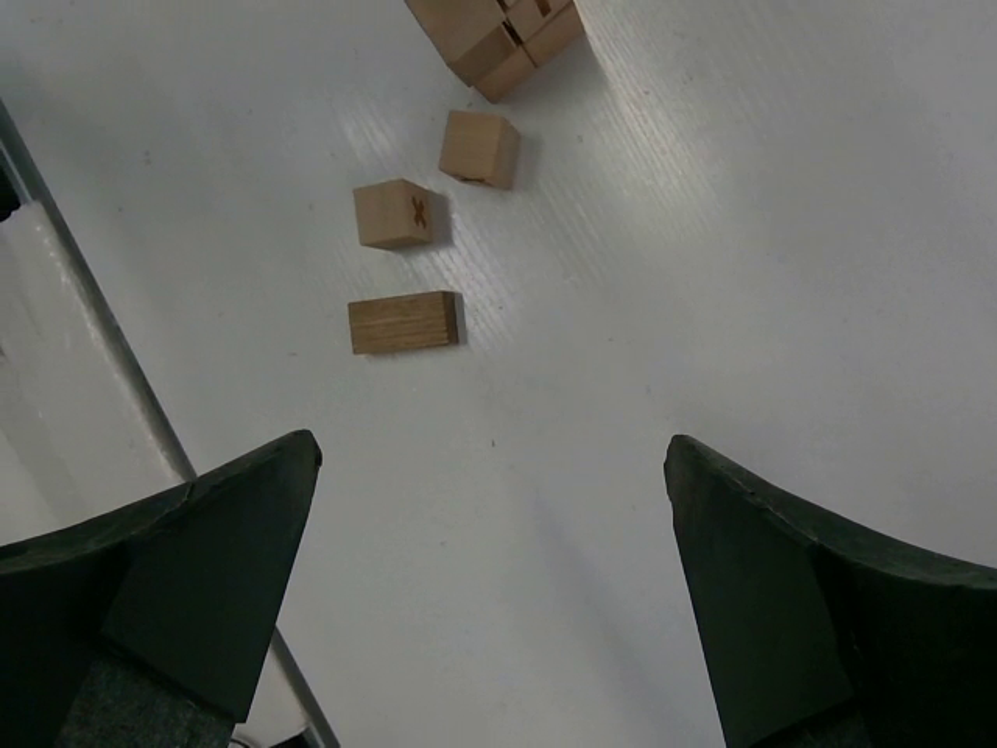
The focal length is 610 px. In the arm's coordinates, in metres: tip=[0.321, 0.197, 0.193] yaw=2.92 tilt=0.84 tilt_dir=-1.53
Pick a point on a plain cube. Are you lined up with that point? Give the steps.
Plain cube: at (393, 209)
Where the gripper would land if lowered vertically: (601, 381)
Offset right in the image ≈ -0.103 m
Offset up in the image ≈ 0.089 m
Image right, in the arm's axes = (cos(yaw), sin(yaw)) = (cos(2.92), sin(2.92)) = (-0.976, 0.220)
Image up, in the arm's axes = (-sin(yaw), cos(yaw)) = (-0.220, -0.976)
Move = offset right * image right + offset up * image up = -0.103 * (-0.976, 0.220) + 0.089 * (-0.220, -0.976) = (0.081, -0.110) m
New position = tip + move = (0.321, 0.197) + (0.081, -0.110) = (0.402, 0.087) m
Distance to move = sqrt(0.081^2 + (-0.110)^2) = 0.137 m
Lined up (within 0.02 m)? 0.137 >= 0.02, so no
